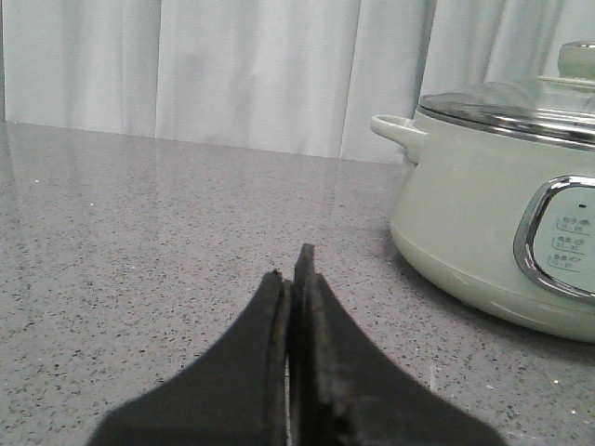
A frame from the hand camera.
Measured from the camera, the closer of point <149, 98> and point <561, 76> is point <561, 76>.
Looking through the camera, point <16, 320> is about 27.2 centimetres away.
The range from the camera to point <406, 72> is 74.5 centimetres.
